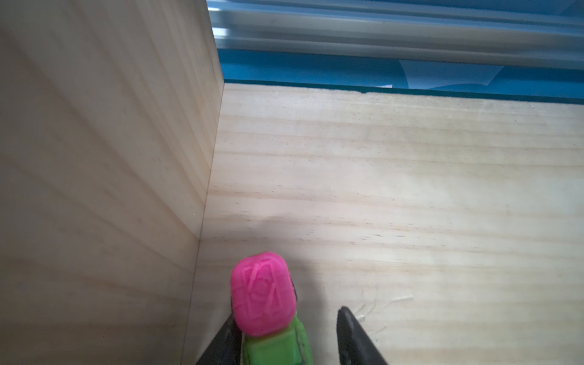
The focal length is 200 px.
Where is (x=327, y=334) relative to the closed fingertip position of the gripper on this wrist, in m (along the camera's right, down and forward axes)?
(0.021, 0.014, 0.013)

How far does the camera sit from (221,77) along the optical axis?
0.161m

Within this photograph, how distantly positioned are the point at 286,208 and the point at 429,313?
9.9 cm

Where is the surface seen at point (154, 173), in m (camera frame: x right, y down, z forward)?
(-0.050, -0.009, 0.076)

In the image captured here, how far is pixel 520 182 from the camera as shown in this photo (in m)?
0.155

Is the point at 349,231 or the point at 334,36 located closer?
the point at 349,231

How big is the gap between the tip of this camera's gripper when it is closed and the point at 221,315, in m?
0.036

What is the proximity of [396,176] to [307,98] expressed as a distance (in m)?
0.092

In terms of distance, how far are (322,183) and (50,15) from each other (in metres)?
0.125

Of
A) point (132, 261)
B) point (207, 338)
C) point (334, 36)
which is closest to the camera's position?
point (132, 261)

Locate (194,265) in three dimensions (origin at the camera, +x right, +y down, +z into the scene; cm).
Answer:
(-5.1, 3.3, 11.3)

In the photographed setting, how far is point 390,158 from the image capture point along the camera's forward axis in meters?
0.155

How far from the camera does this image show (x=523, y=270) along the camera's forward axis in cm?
12.9

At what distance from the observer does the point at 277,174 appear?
0.141m

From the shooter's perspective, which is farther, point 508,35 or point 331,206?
point 508,35

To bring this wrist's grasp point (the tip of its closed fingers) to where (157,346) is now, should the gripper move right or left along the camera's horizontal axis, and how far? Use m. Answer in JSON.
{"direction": "left", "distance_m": 0.049}

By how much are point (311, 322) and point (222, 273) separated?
0.054 metres

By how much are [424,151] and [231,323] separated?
6.77 inches

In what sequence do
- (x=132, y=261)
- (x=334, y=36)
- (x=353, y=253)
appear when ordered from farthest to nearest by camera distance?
(x=334, y=36) > (x=353, y=253) > (x=132, y=261)

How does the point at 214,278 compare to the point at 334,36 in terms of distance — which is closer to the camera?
the point at 214,278

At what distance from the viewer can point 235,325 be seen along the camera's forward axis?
84 millimetres

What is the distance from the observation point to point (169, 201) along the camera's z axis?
8.6 centimetres

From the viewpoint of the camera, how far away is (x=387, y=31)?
0.606 feet

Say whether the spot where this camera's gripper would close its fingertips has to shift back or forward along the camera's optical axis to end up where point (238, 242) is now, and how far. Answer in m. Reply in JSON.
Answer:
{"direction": "forward", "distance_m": 0.027}

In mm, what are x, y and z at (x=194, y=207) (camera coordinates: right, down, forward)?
(-51, 3, 112)

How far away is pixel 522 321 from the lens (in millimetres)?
117

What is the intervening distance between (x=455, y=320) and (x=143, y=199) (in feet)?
0.536
